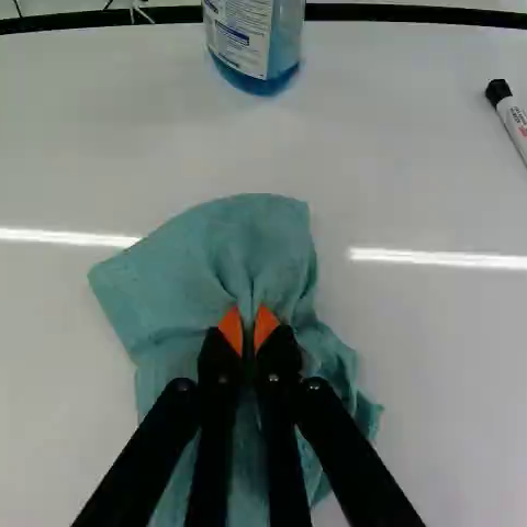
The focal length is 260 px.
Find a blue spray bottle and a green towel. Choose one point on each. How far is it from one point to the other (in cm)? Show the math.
Blue spray bottle: at (256, 43), depth ≈ 23.8 cm
Green towel: at (213, 265), depth ≈ 18.4 cm
Difference across the image ≈ 20.9 cm
Depth difference = 23.8 - 18.4 = 5.4 cm
Straight-line distance = √(difference across the image² + depth difference²) = √(20.9² + 5.4²) = 21.6 cm
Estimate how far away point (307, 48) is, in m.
0.31
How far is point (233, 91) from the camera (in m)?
0.29
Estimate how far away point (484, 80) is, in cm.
28.3
